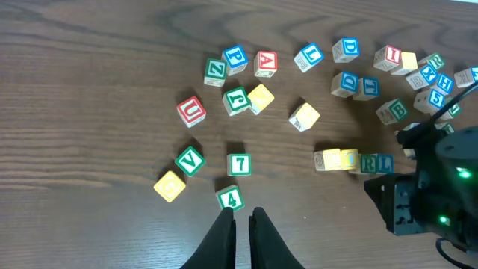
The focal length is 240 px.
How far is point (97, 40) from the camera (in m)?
0.35
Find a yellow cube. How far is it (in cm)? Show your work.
Position in the image: (169, 186)
Opposite edges: (161, 178), (178, 194)
Apparent size = sqrt((178 - 161)**2 + (194 - 178)**2) = 23 px
Real size ~ 3.0 cm
Depth = focal length * real size / apparent size = 240 * 3.0 / 23 = 31.3 cm
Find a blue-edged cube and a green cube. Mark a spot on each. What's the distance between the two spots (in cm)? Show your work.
Blue-edged cube: at (308, 58), depth ~ 38.5 cm
Green cube: at (190, 161), depth ~ 32.4 cm
Difference across the image ~ 23.5 cm
Depth difference = 38.5 - 32.4 = 6.1 cm
Total distance = sqrt(difference across the image**2 + depth difference**2) = sqrt(23.5**2 + 6.1**2) = 24.3 cm
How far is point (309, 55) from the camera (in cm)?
38.6
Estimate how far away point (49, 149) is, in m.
0.32
